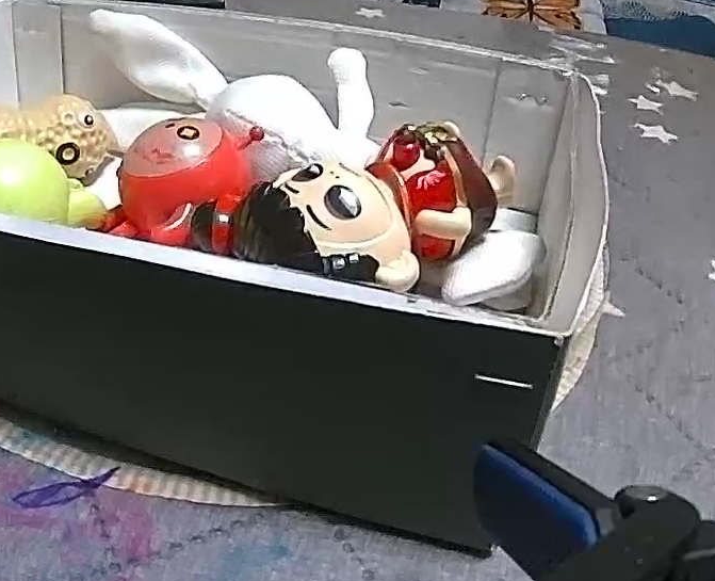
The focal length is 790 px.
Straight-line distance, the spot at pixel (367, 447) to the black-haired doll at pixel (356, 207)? Roughly 7.6cm in a straight line.
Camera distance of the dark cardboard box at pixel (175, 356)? It's roughly 18.5cm from the lens.
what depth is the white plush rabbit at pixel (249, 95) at Somewhere near 30.4cm.
